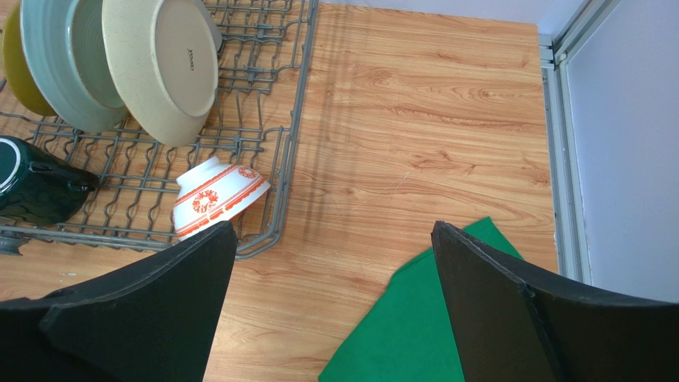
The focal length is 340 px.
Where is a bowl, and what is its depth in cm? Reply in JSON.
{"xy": [219, 196], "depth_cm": 33.2}
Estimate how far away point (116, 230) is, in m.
0.427
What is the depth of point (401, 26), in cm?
55.4
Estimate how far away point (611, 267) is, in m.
0.424
